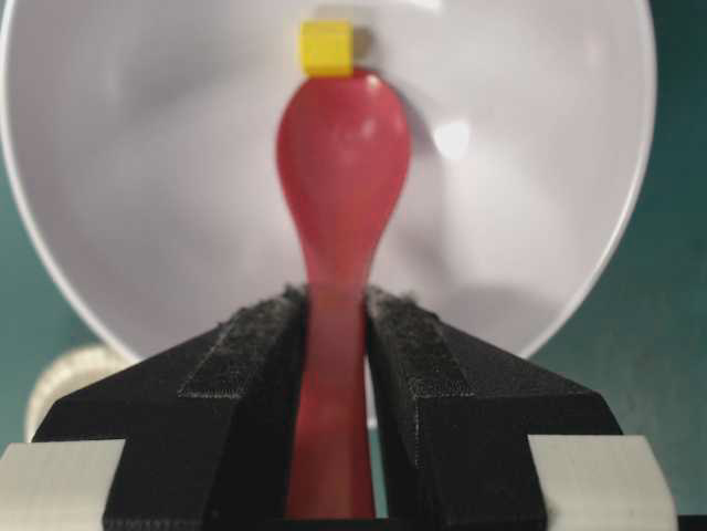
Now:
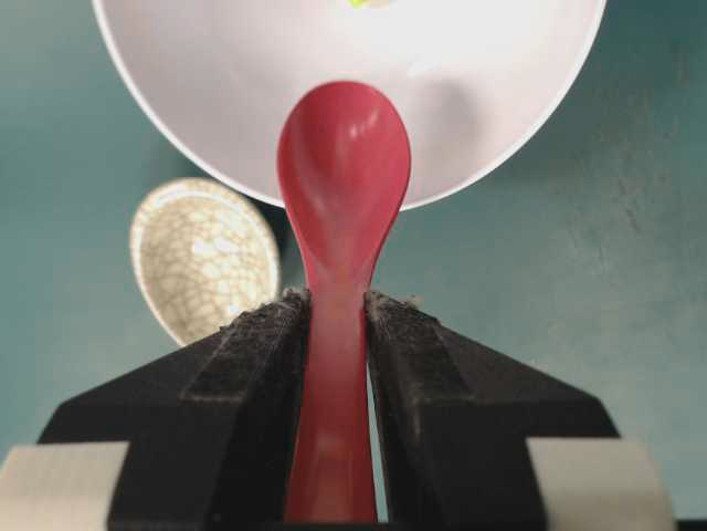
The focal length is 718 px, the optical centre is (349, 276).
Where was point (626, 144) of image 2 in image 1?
[623, 367]
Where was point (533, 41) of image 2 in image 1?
[522, 240]
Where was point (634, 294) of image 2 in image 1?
out of view
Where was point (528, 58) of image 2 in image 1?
[517, 258]
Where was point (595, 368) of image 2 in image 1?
out of view
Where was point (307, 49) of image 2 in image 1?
[263, 225]
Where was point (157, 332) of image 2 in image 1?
out of view
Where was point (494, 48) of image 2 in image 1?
[476, 244]
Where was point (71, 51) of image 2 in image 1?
out of view
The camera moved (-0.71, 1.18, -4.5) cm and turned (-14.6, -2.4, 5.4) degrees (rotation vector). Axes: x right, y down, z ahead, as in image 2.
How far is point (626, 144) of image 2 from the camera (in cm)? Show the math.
Same point in image 1: (623, 367)
Lens distortion: small
Corrected for the turn = (623, 367) rotated by (14.6, 2.4, -5.4) degrees = (658, 155)
Shift in x = 658 - 626 = 32 px
Pixels from centre = 658 - 349 = 309 px
Depth = (focal length * move right - pixels from centre * move ahead) / shift = (718 * (-0.71) - 309 * (-4.5)) / 32 = (-509.78 - (-1390.5)) / 32 = 880.72 / 32 = 27.5 cm
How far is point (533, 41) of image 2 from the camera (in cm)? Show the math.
Same point in image 1: (522, 240)
Lens distortion: small
Corrected for the turn = (522, 240) rotated by (14.6, 2.4, -5.4) degrees = (550, 30)
Shift in x = 550 - 533 = 17 px
Pixels from centre = 550 - 349 = 201 px
Depth = (focal length * move right - pixels from centre * move ahead) / shift = (718 * (-0.71) - 201 * (-4.5)) / 17 = (-509.78 - (-904.5)) / 17 = 394.72 / 17 = 23.2 cm
